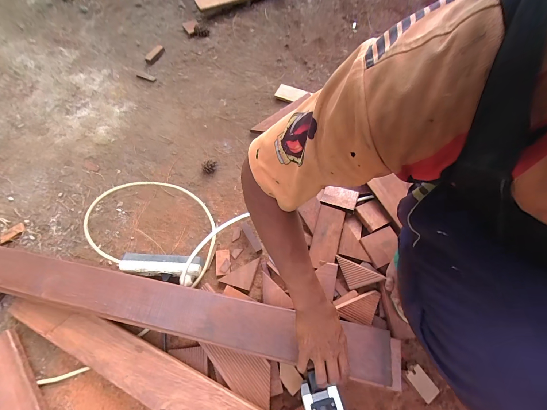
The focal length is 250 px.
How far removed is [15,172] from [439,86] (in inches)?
44.77

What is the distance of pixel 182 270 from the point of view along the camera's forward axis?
0.589 m

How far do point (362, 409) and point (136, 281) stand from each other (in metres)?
0.547

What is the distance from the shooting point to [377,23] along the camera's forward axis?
97.6 cm

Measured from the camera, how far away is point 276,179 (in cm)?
32.9

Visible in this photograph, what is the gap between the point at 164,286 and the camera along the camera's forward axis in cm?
55.2

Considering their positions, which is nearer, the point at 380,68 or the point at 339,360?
the point at 380,68

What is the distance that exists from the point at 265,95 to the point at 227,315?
712 millimetres

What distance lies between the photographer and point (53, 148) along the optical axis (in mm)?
831

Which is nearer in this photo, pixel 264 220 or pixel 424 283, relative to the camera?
pixel 424 283

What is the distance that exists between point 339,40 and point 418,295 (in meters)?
0.991

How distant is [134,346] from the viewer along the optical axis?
21.05 inches

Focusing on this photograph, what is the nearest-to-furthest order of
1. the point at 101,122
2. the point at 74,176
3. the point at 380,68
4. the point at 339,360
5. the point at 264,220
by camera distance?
the point at 380,68 → the point at 264,220 → the point at 339,360 → the point at 74,176 → the point at 101,122

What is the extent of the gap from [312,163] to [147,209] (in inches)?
24.05

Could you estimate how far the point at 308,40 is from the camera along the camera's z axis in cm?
94.9

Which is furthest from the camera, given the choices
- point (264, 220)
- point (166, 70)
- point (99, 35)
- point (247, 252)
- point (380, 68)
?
point (99, 35)

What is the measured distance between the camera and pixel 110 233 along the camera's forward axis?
702 millimetres

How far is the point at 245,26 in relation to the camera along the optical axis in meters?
1.021

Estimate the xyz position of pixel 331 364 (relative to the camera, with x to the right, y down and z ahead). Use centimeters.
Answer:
(9.9, 27.4, 42.8)

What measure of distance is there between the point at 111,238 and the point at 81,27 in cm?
109.9

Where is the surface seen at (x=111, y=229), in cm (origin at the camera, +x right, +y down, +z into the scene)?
(-45.9, 7.1, 70.6)

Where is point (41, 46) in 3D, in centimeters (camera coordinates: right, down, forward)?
(-100.2, -68.7, 108.1)

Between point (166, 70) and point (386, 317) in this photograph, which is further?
point (166, 70)
